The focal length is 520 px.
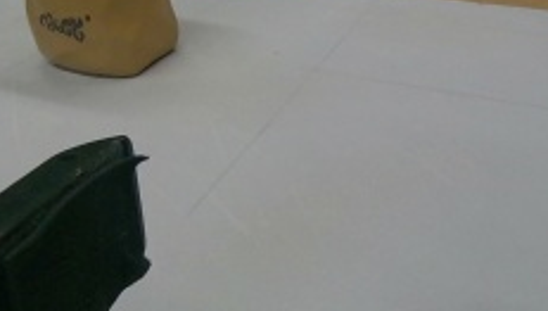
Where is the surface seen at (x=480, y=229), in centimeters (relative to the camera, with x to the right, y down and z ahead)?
(8.3, 3.0, 19.9)

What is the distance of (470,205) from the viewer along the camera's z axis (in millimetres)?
210

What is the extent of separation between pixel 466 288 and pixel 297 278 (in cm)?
6.1

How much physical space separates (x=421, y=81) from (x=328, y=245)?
0.14m

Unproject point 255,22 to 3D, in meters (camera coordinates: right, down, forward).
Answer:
(-0.012, -0.097, 0.377)

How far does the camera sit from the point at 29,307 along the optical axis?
0.07 metres

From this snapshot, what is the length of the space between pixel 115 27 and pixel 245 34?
0.09 meters

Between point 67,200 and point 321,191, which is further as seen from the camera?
point 321,191

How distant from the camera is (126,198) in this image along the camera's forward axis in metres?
0.09

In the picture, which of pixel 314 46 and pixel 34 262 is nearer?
pixel 34 262

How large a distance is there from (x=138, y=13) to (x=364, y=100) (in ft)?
0.46

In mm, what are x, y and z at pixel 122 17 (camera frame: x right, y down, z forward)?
(-84, -78, 303)

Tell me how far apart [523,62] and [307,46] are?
140 mm

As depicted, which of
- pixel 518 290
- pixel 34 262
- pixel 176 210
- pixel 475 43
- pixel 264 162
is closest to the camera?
pixel 34 262

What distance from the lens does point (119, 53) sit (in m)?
0.31

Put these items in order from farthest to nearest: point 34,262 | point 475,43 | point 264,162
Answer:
point 475,43 → point 264,162 → point 34,262

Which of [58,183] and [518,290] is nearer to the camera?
[58,183]

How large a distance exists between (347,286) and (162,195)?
9.2 cm

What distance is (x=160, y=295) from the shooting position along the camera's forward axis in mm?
189

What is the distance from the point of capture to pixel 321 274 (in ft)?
0.62

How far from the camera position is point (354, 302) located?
0.18 meters

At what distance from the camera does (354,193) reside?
0.22m

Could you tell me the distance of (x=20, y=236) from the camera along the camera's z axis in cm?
6.6
